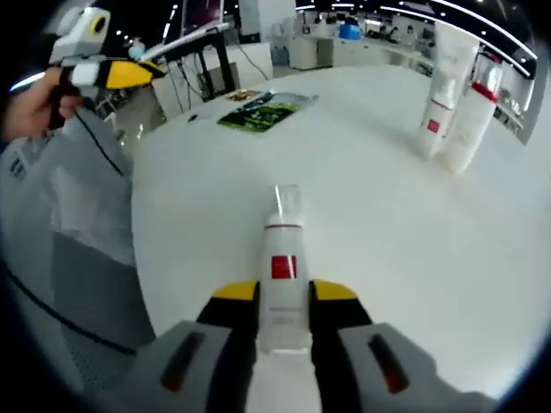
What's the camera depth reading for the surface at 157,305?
Around 12.3 cm.
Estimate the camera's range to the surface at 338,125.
Around 23.9 cm.
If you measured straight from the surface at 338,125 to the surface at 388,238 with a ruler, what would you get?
Around 17.6 cm.
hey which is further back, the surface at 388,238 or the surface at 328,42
The surface at 328,42.
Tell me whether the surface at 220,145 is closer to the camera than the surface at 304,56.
Yes.
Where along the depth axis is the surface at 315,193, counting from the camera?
Around 17.3 cm.
